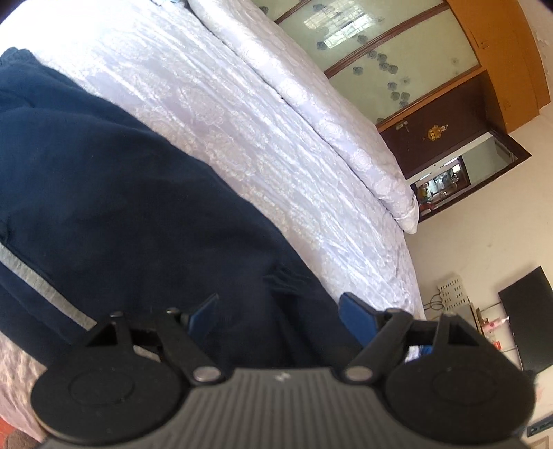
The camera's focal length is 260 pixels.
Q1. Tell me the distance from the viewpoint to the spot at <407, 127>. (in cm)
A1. 219.7 cm

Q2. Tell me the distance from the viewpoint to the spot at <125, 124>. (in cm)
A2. 18.9 cm

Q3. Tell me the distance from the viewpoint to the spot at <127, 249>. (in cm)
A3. 16.6 cm

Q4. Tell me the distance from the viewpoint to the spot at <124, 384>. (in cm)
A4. 4.9 cm

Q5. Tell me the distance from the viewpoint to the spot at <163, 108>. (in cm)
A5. 29.8 cm

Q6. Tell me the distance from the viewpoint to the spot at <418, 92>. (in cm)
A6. 182.7 cm

